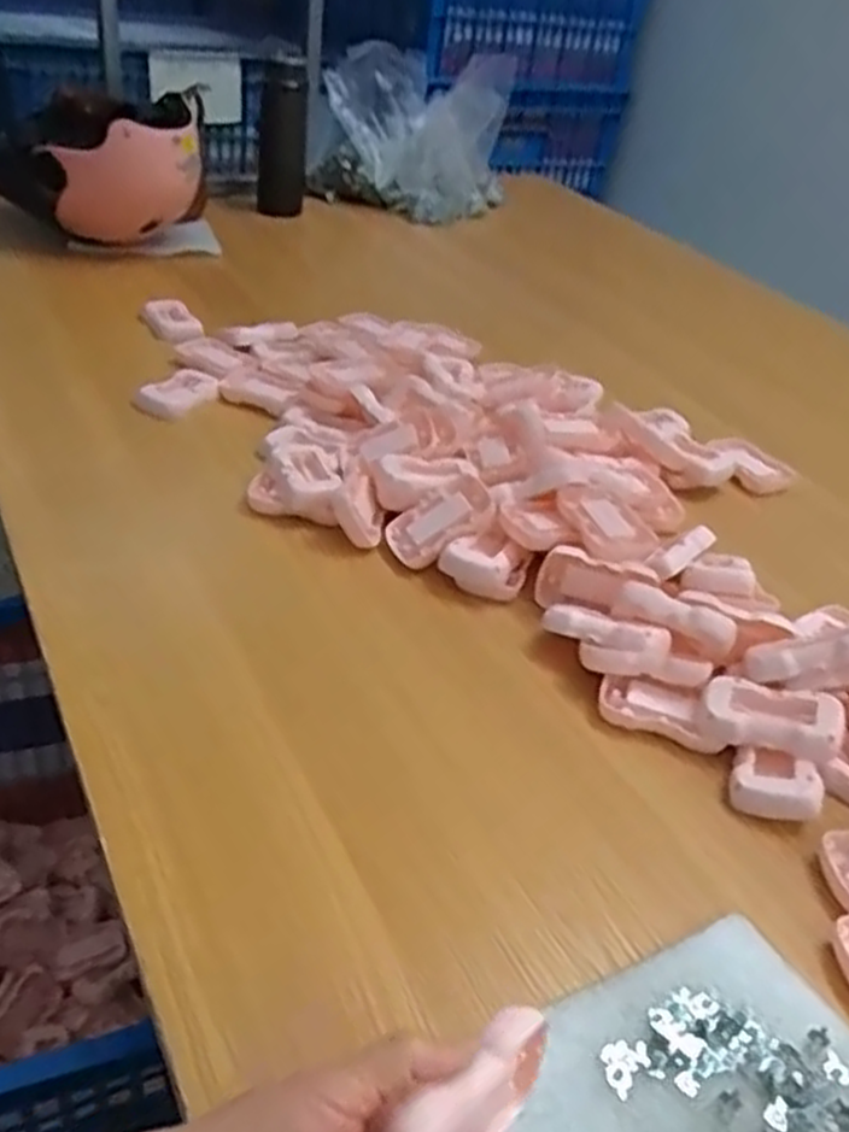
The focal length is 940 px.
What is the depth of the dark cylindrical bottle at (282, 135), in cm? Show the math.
Edges: (285, 54), (280, 217)
Physical size ~ 25.0 cm
Size in the image = sqrt((285 - 280)**2 + (217 - 54)**2) = 163 px
Distance = focal length * physical size / size in the image = 940 * 25.0 / 163 = 144.2 cm
